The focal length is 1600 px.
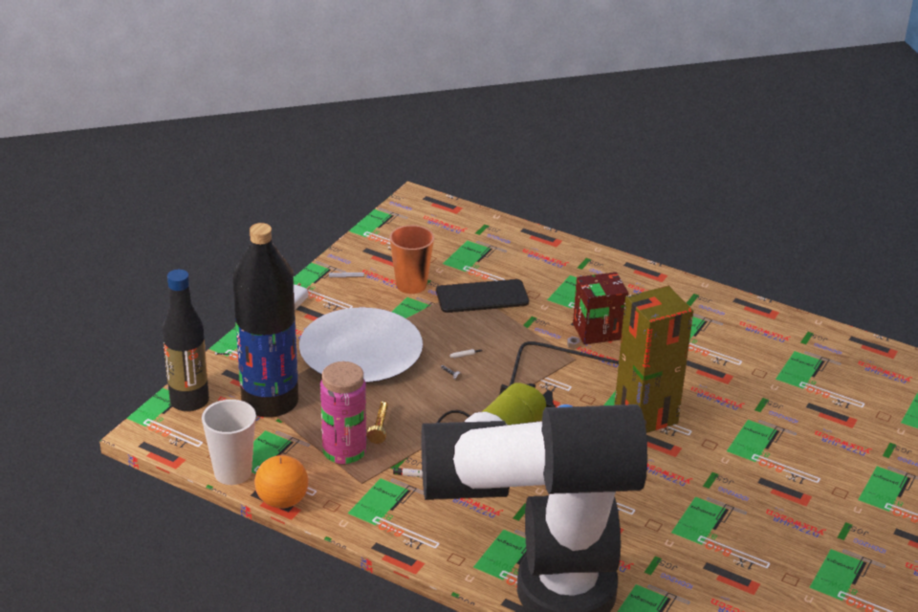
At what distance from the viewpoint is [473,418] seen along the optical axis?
2.174 metres

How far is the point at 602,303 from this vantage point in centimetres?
255.5

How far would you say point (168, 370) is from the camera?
2401 millimetres

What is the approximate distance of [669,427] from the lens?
243.2 cm

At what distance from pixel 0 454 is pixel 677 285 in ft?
5.867

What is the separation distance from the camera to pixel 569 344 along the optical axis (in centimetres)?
258.4

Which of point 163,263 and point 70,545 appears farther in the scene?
point 163,263

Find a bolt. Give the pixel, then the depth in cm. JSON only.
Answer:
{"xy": [378, 430], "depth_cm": 236.5}

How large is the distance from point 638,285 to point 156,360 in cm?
168.7

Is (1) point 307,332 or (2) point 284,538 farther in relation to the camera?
(2) point 284,538

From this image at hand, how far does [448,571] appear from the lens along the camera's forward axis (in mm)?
2174

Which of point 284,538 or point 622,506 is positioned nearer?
point 622,506

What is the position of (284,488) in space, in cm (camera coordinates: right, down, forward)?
(-24.2, 25.3, 222.4)

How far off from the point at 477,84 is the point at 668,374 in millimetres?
3016

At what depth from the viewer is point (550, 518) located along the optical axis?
2.017 meters

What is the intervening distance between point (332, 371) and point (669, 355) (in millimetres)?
493

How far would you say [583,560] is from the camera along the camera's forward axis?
2.044m

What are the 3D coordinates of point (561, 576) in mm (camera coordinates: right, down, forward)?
(133, 350, 2077)
